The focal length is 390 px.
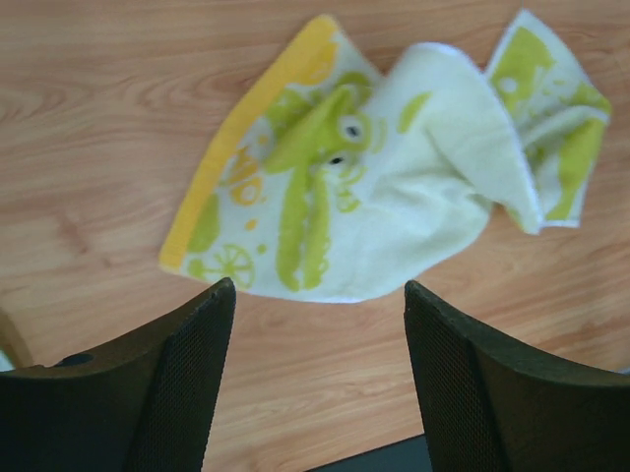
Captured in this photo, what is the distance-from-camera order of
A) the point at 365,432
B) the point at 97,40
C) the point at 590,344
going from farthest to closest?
the point at 590,344 > the point at 365,432 > the point at 97,40

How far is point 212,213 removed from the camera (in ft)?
1.009

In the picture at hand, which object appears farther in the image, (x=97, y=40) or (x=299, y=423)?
(x=299, y=423)

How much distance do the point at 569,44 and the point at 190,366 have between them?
416 mm

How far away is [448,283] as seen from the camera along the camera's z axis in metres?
0.378

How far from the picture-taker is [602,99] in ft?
1.171

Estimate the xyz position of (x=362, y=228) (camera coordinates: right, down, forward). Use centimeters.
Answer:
(3.6, -0.9, 34.2)

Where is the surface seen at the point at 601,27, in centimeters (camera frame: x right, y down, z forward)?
(25.7, -19.5, 34.9)

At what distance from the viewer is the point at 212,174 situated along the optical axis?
0.302 m

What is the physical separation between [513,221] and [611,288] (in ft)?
0.538

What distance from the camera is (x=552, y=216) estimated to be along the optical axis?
14.61 inches

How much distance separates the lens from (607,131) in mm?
378

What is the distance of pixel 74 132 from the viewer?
275mm

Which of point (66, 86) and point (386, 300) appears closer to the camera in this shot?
point (66, 86)

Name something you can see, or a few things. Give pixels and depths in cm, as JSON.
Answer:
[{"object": "towel", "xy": [394, 186], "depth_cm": 34.0}]

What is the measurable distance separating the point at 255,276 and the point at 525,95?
0.960 ft

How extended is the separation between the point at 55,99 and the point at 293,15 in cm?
18.3

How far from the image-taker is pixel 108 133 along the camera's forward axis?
280 mm
